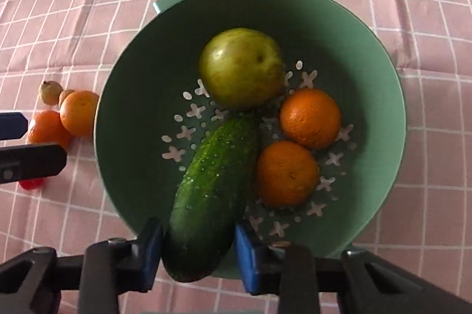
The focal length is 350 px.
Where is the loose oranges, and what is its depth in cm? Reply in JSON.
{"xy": [79, 112], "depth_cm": 29.0}
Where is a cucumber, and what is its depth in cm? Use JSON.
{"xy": [215, 191], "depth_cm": 14.6}
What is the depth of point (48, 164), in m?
0.173
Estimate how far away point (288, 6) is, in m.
0.224
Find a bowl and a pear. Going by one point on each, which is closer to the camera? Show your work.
Bowl: at (131, 131), depth ≈ 25.0 cm
Pear: at (242, 66), depth ≈ 22.2 cm
Depths: 22.2 < 25.0
Closer to the camera: pear
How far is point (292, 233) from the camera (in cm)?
22.4
